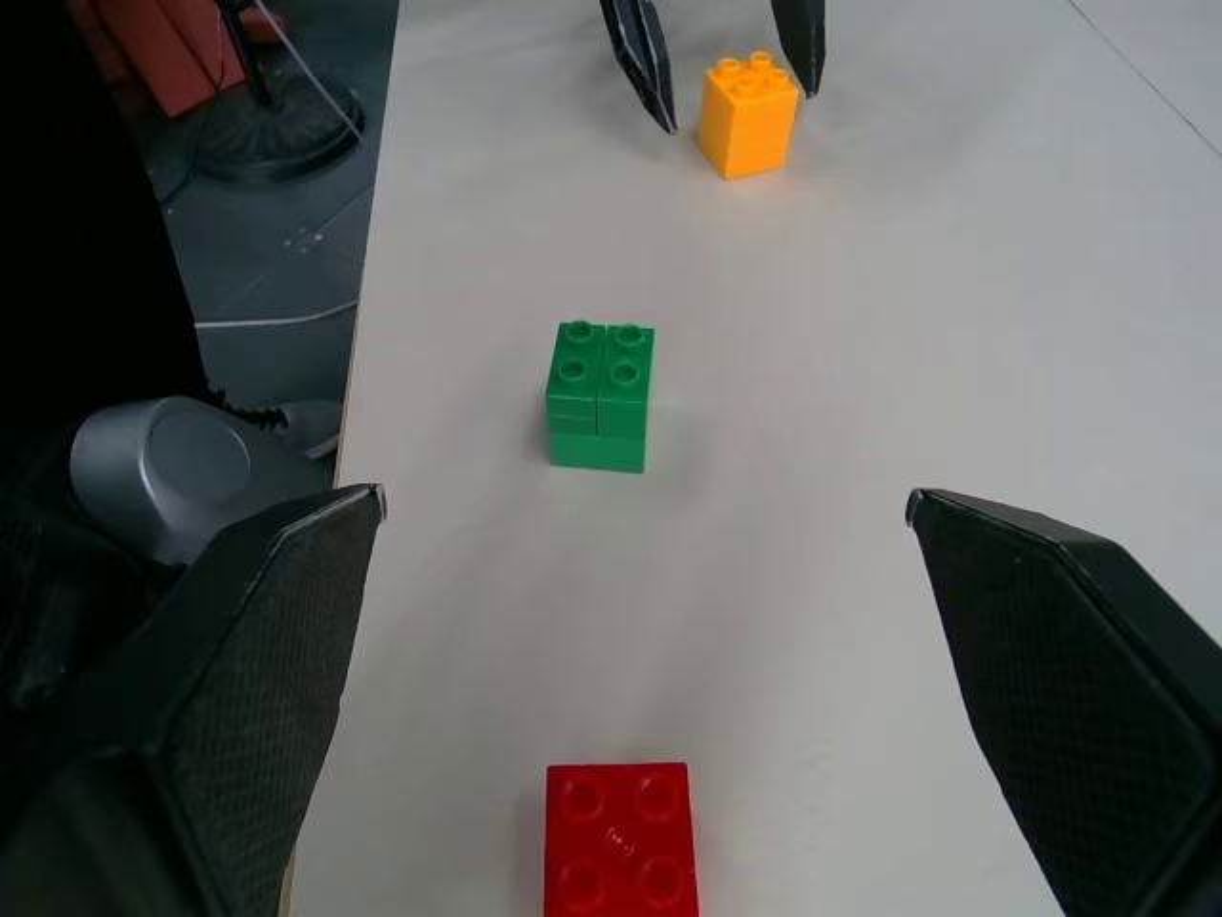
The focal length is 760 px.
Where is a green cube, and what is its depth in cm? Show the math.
Pixel: (602, 394)
Endpoints: (592, 468), (604, 325)
Span in pixels = √((604 - 592)² + (468 - 325)²) = 144 px
Real span ≈ 4.6 cm
Distance = focal length × real span / span in pixels = 760 × 4.6 / 144 = 24.3 cm
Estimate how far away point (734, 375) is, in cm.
27.9
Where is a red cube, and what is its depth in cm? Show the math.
Pixel: (619, 841)
Endpoints: (545, 839), (694, 839)
Span in pixels = 694 - 545 = 149 px
Real span ≈ 3.1 cm
Distance = focal length × real span / span in pixels = 760 × 3.1 / 149 = 15.8 cm
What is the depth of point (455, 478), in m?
0.25
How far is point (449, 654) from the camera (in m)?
0.21
